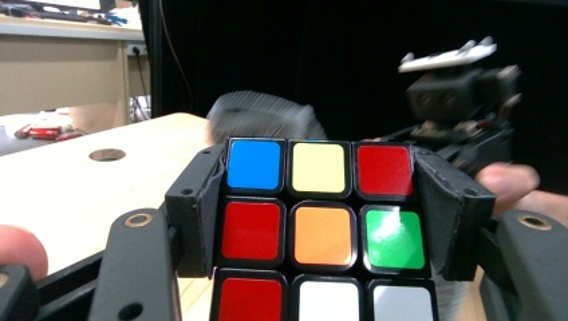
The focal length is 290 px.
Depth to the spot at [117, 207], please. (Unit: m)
0.327 m

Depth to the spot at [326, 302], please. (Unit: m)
0.078 m

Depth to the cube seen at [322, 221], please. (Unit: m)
0.087 m

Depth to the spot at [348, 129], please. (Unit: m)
1.189 m

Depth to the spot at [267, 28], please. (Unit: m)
1.214 m

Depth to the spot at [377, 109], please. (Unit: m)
1.108 m

